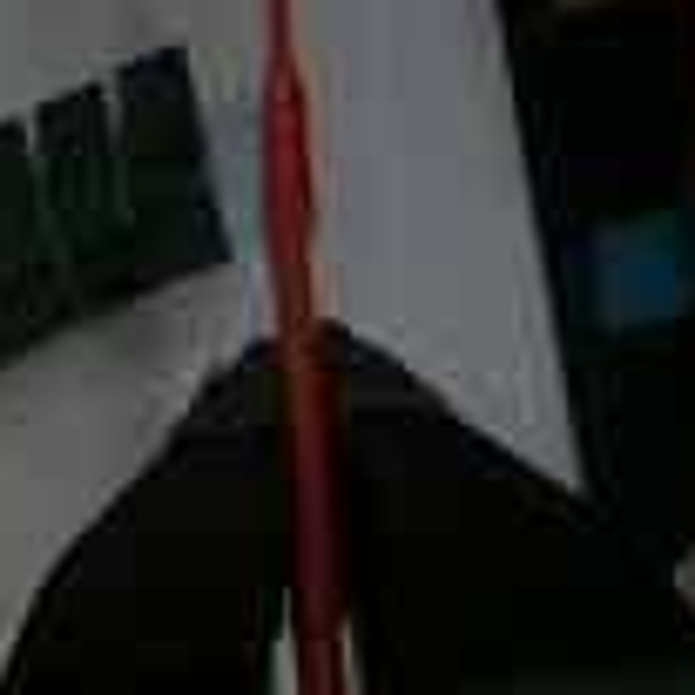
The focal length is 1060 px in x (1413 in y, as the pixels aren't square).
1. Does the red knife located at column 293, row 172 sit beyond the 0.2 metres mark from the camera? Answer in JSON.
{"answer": false}
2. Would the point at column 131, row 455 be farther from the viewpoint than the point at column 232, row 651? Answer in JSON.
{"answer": true}
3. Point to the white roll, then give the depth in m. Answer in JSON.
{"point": null, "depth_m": null}
